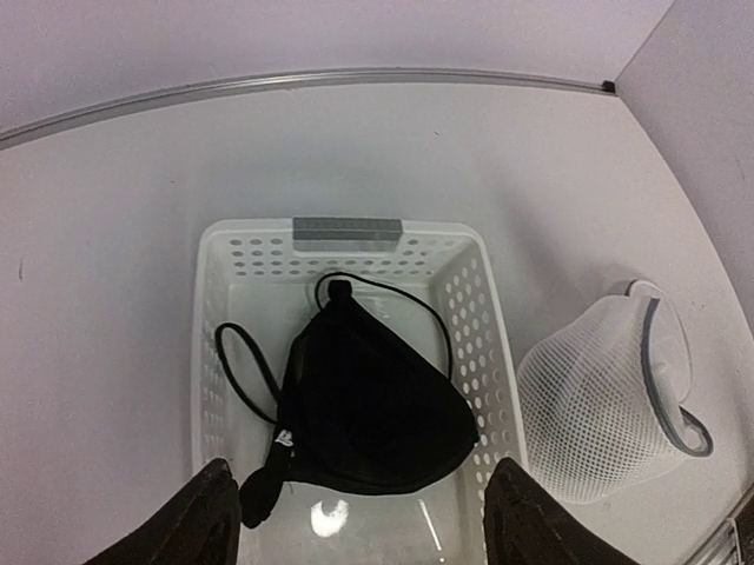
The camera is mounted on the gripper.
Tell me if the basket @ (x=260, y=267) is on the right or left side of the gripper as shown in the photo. left
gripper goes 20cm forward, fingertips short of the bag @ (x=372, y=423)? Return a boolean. false
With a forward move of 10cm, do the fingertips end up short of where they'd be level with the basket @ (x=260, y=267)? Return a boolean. true
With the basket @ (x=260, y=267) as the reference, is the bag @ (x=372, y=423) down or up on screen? down
